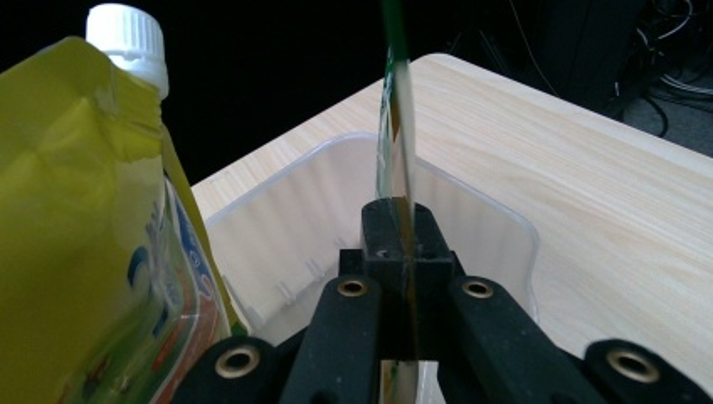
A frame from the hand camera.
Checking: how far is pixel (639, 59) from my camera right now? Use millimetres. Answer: 1166 mm.
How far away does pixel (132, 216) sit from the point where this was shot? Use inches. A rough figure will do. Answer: 3 in.
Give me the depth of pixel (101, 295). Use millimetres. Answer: 71 mm.
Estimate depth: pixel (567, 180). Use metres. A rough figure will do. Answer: 0.28 m.
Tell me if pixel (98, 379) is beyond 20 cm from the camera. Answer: No.
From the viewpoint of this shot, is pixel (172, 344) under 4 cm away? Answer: No.
